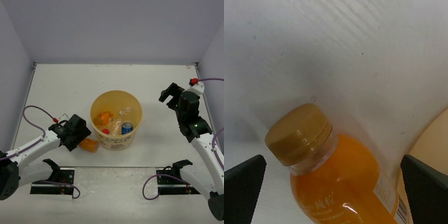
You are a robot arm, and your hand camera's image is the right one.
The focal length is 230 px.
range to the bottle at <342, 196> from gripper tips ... 1.9 cm
